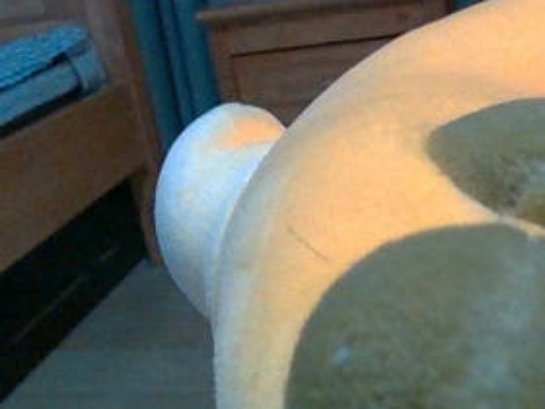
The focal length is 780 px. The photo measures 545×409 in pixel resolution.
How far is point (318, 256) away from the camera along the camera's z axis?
7.0cm

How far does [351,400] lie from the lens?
53 mm

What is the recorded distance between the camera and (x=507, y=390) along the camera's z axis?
1.98 inches

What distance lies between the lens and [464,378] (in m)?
0.05

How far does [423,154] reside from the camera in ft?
0.25

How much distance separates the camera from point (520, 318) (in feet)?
0.18

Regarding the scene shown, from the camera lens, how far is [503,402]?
0.164ft
